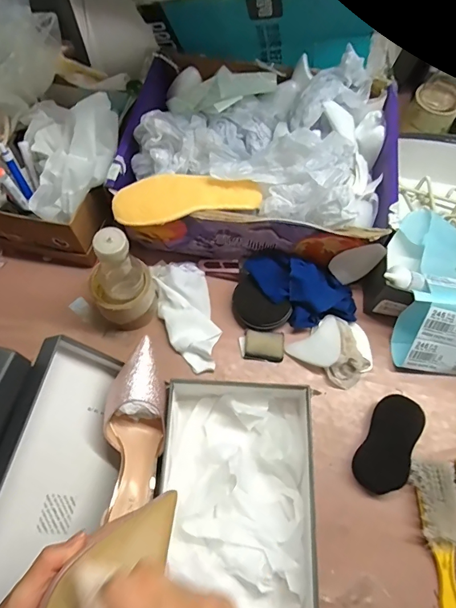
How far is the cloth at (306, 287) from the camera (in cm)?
61.9
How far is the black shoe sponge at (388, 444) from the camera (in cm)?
55.5
